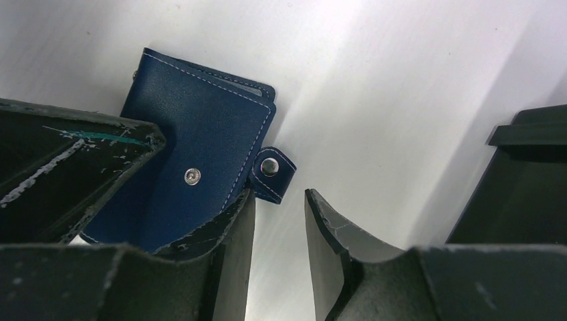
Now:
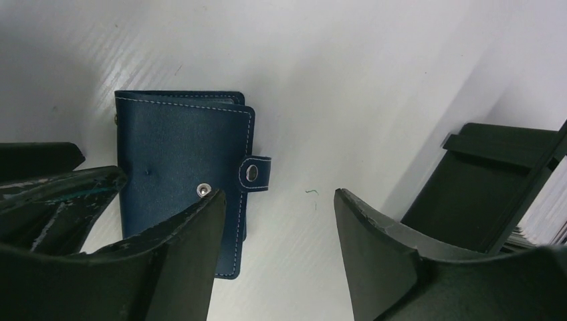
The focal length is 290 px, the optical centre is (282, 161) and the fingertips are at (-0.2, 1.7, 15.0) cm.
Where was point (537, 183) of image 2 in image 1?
out of view
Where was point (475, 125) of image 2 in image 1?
[531, 111]
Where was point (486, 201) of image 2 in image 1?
[565, 205]
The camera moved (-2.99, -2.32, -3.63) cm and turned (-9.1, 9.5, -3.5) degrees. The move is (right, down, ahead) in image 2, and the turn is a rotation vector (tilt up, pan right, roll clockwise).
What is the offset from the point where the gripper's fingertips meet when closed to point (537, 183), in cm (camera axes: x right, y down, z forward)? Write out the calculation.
Match in image 1: out of view, so can't triangulate
Depth by eye ≈ 17.0 cm
Right of the camera ≈ 15.1 cm
Down from the camera ≈ 1.3 cm
From the fingertips = (right, down, depth) − fingertips = (15.1, 1.3, 17.0) − (-0.2, 1.7, 15.0) = (15.3, -0.4, 2.0) cm
Between the fingers? no
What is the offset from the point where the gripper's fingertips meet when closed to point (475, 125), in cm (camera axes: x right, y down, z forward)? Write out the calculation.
Match in image 1: (531, 111)
Lens distortion: small
With the camera's turn undone = (531, 111) rotated by (9.1, -9.5, 3.5) degrees = (467, 84)
Parallax in y = 84 − 125 = -41 px
Pixels from centre = 84 − 161 = -77 px
Depth = (focal length × move down − pixels from centre × move ahead) / parallax = (290 × (-2.32) − (-77) × (-3.63)) / (-41) = (-672.8 − 279.51) / (-41) = -952.31 / (-41) = 23.2 cm
Right of the camera ≈ 15.7 cm
Down from the camera ≈ -2.9 cm
From the fingertips = (right, down, depth) − fingertips = (15.7, -2.9, 23.2) − (-0.2, 1.7, 15.0) = (15.9, -4.6, 8.2) cm
Between the fingers? no
